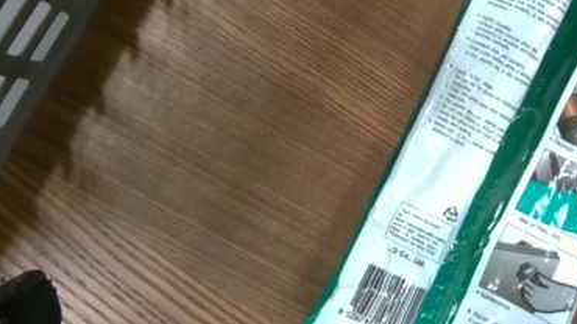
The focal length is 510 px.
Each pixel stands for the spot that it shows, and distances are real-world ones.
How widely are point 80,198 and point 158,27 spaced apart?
105 millimetres

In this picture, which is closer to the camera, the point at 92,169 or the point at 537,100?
the point at 537,100

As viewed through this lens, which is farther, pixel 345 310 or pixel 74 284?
pixel 74 284

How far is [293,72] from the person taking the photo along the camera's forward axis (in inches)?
11.30

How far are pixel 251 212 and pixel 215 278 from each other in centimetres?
4.1

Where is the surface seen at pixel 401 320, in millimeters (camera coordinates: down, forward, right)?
(84, 272, 60)

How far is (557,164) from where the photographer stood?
0.270m

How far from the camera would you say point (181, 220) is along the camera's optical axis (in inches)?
11.47

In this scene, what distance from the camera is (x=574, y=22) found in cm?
26.6

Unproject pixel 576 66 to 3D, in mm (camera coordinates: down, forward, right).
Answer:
(-53, 267, 160)

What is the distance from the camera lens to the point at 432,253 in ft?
0.895

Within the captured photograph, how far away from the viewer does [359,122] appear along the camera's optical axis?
0.939 feet

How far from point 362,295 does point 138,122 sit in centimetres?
15.6

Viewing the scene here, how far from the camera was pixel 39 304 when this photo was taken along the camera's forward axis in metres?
0.091

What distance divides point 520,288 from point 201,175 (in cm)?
18.5

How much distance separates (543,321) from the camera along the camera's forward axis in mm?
270

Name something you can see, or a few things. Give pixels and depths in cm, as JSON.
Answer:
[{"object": "barcode", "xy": [385, 296], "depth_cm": 27.2}]
